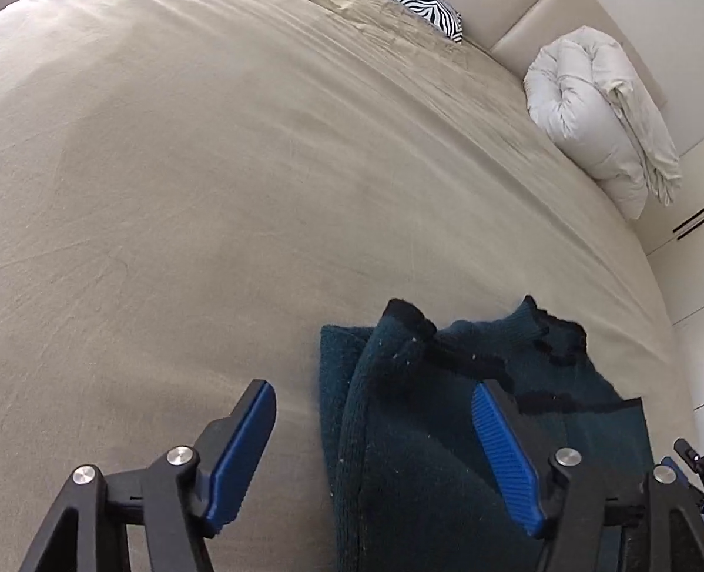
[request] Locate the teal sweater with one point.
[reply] x=419, y=470
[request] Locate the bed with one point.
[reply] x=167, y=176
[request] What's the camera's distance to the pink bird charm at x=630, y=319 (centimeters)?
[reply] pink bird charm not found
